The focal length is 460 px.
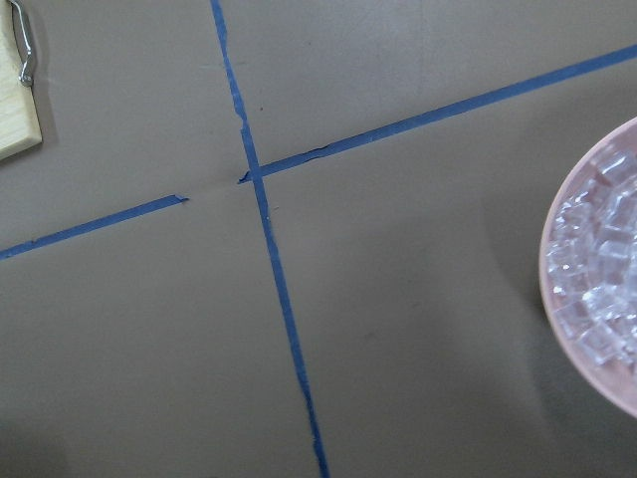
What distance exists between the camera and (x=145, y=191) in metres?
0.461

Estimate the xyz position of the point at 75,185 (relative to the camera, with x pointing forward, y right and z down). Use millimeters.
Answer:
(481, -256, -54)

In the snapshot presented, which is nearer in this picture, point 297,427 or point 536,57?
point 536,57

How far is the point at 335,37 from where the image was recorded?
421 millimetres

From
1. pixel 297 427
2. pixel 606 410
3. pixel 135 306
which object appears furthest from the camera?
pixel 135 306

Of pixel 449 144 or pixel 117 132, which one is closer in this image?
pixel 449 144

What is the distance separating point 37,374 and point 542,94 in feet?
1.842

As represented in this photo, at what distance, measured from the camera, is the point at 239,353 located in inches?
17.09

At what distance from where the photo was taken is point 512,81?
385 millimetres

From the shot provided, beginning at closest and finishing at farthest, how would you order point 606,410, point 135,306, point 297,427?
point 606,410 < point 297,427 < point 135,306

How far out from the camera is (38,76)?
1.629ft

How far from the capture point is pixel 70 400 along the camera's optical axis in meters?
0.476

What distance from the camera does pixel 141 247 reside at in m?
0.461

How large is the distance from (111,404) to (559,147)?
0.481 metres

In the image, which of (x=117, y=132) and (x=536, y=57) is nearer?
(x=536, y=57)

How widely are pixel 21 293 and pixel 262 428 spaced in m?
0.300

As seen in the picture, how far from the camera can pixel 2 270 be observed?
1.642 feet

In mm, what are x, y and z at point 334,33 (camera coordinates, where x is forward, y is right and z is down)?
(422, 14, -187)

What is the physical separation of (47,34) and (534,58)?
0.492 metres

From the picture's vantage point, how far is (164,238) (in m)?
0.455

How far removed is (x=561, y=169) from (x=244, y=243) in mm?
282

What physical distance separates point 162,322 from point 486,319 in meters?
0.302

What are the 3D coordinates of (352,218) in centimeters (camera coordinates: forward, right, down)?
(41.3, 3.0, -1.7)
